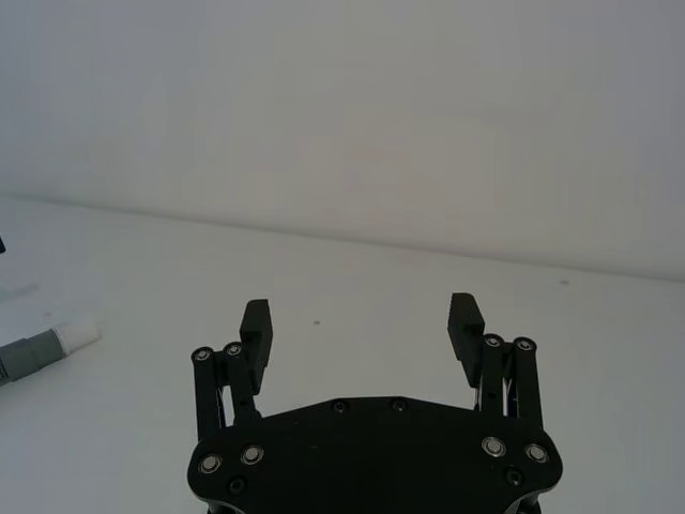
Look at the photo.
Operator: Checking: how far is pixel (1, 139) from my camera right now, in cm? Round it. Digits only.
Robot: 60
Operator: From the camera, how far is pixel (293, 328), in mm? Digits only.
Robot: 352
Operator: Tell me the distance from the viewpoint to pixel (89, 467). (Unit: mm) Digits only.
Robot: 244
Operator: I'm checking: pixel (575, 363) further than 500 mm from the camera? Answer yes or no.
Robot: No
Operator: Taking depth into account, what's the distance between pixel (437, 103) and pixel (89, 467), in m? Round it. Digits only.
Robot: 0.38
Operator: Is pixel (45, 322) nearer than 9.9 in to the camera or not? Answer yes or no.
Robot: No
